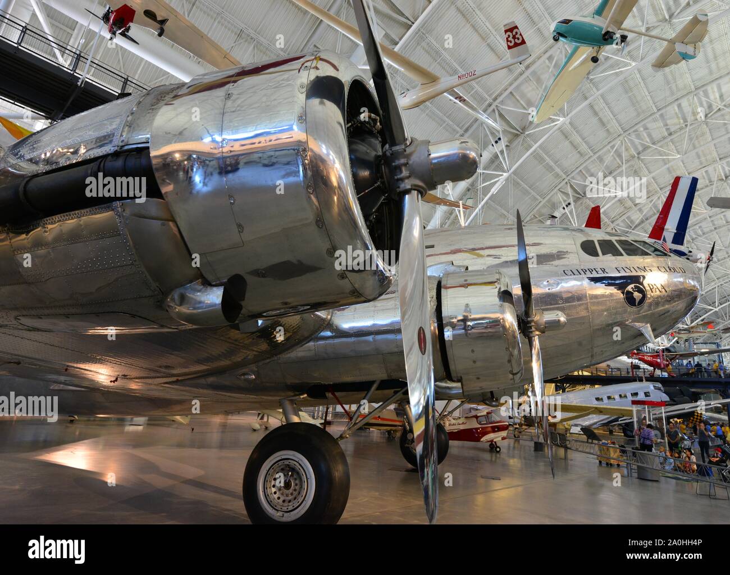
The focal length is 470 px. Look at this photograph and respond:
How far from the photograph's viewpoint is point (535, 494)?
7445mm

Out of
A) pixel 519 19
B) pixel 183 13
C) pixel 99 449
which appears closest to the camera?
pixel 99 449

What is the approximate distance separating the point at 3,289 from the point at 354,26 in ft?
49.6

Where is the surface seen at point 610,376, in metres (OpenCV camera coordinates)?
(16.46, 5.96, 31.55)

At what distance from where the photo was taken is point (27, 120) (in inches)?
599

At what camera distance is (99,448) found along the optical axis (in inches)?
411

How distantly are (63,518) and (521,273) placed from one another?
5.38 metres

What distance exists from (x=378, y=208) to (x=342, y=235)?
962 millimetres

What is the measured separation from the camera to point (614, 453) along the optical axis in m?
13.2

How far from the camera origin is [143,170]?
276 centimetres

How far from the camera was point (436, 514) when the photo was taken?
2.49m

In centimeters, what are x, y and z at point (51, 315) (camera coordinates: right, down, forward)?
(-221, 19, 331)

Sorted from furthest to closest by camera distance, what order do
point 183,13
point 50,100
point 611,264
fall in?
1. point 183,13
2. point 50,100
3. point 611,264

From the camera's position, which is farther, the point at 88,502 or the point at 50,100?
the point at 50,100

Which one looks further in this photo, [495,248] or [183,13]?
[183,13]

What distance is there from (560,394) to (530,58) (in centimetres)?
1643

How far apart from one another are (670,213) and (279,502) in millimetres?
18683

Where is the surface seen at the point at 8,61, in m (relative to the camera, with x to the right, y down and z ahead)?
(-9.05, -5.73, 11.93)

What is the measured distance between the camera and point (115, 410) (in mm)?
7016

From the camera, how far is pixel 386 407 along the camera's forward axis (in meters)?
5.12

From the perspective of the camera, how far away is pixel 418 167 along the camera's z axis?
3.05 metres

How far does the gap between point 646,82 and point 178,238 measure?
30.2 meters
